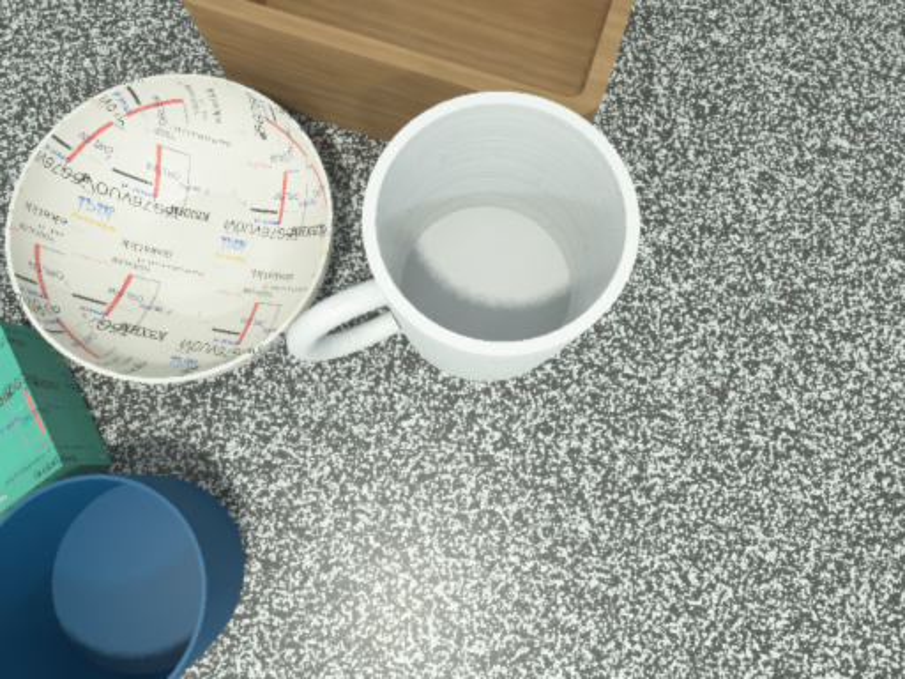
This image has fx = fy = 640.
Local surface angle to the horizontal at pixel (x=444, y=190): 88 degrees
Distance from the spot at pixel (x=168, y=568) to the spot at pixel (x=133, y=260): 13.8 cm
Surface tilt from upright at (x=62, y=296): 33 degrees
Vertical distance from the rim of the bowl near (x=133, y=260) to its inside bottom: 4.2 cm
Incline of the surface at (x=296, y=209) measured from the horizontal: 36 degrees
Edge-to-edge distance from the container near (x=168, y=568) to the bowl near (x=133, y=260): 3.5 cm
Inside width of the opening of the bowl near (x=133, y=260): 12.7 cm
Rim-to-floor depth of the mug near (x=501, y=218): 8.5 cm
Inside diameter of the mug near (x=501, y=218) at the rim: 8.2 cm
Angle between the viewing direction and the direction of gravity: 10 degrees
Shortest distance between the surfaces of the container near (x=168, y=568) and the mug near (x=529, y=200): 6.9 cm
